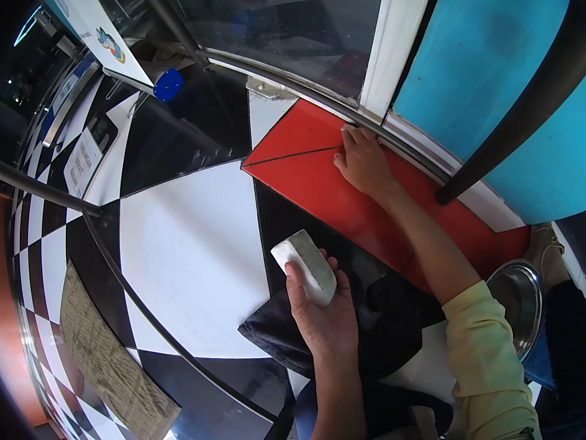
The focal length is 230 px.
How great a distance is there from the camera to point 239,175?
44.4 centimetres

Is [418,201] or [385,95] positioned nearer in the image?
[385,95]

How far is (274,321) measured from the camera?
37.4 centimetres

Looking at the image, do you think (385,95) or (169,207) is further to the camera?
(169,207)

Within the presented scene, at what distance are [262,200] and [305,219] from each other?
0.295ft

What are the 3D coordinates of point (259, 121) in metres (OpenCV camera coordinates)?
(-0.076, -0.217, 0.462)

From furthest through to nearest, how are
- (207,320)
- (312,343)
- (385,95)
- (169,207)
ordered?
(169,207) > (207,320) > (385,95) > (312,343)

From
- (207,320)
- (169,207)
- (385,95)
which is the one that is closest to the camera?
(385,95)

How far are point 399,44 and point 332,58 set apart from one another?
1.034 feet

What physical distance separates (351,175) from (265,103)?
0.273 m

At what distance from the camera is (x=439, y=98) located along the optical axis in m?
0.217

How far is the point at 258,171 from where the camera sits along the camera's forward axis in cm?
43.9

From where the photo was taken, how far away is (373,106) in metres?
0.331

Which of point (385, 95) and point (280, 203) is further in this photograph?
point (280, 203)

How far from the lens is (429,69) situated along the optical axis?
7.43 inches

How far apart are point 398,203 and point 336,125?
225 millimetres

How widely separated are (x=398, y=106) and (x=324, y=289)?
0.290 meters

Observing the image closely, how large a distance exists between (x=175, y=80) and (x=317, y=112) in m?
0.417

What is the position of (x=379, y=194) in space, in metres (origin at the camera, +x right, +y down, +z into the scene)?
(0.135, -0.039, 0.334)

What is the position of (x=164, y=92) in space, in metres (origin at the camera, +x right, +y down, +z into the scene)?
(-0.363, -0.348, 0.474)

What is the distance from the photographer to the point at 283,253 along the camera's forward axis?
26.1 cm

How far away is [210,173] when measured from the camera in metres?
0.457

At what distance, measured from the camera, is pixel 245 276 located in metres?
0.403
